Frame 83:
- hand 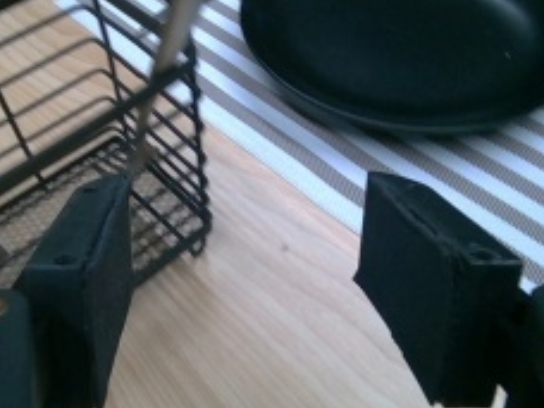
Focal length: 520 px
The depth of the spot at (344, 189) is 29.2 centimetres.
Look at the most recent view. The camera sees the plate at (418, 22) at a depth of 36.5 centimetres.
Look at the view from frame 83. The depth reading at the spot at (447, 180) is 29.9 centimetres.
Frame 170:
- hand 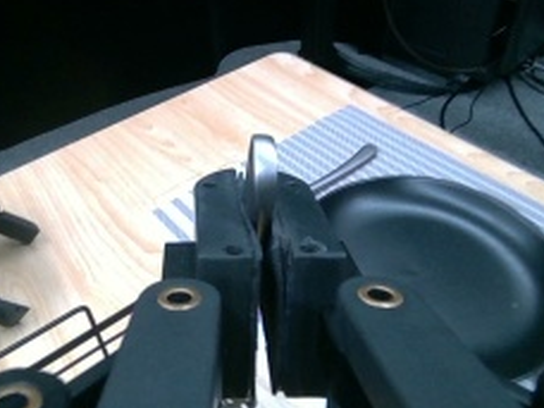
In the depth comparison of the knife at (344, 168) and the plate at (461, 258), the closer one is the plate.
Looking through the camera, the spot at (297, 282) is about 7.7 centimetres away.
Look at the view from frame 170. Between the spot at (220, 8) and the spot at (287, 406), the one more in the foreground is the spot at (287, 406).
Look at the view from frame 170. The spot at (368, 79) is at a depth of 183.6 centimetres.
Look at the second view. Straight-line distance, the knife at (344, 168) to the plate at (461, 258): 14.7 centimetres.
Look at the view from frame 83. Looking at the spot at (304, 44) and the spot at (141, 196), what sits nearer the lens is the spot at (141, 196).
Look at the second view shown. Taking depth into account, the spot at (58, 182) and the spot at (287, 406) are 34.1 centimetres apart.
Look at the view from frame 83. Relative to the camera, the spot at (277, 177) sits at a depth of 29.5 centimetres.
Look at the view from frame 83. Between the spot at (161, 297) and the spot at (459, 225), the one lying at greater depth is the spot at (161, 297).
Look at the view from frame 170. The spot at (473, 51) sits 166.0 centimetres from the camera.
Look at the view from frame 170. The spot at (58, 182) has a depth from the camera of 54.5 centimetres.
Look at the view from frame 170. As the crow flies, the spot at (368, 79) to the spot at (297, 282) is 184.3 centimetres.
